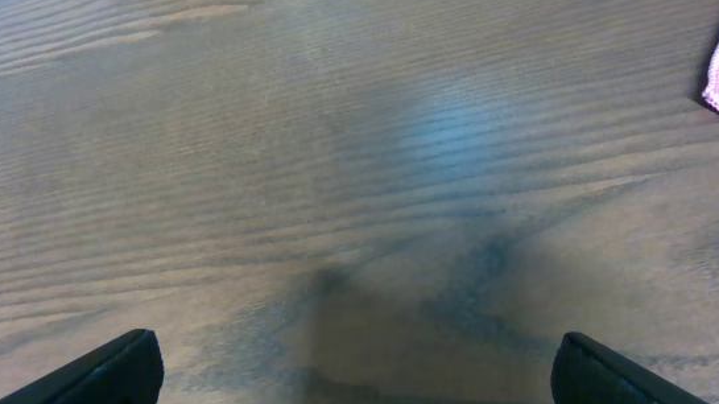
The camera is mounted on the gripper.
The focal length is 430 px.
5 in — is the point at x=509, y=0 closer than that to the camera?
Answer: No.
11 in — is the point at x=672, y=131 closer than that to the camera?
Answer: Yes.
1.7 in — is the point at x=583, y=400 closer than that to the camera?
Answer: No.
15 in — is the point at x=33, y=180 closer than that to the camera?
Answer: Yes.
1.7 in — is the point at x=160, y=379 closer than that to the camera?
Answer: No.
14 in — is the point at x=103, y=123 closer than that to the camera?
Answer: Yes.
